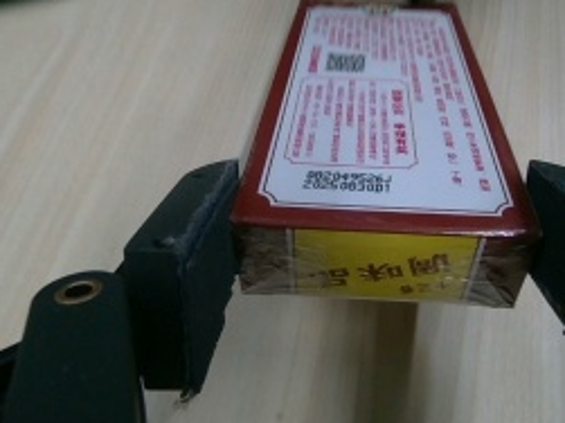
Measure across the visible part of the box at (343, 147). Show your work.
True size ≈ 5.0 cm
Opposite edges: (252, 143), (511, 157)
Size in the image = √((511 − 252)² + (157 − 143)²) = 259 px
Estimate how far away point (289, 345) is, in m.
0.144
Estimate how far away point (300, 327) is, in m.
0.146
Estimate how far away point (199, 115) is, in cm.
18.4
